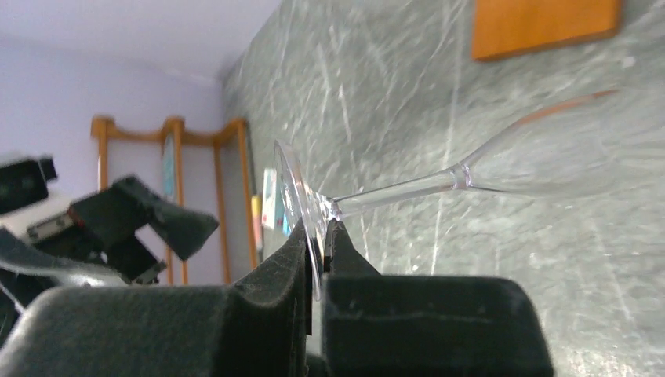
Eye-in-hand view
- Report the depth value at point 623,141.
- Around 27.1 cm.
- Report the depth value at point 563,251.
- Around 30.2 cm.
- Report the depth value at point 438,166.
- Around 40.6 cm.
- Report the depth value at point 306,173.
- Around 62.9 cm.
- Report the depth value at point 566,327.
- Around 29.9 cm.
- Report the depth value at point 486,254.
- Around 35.8 cm.
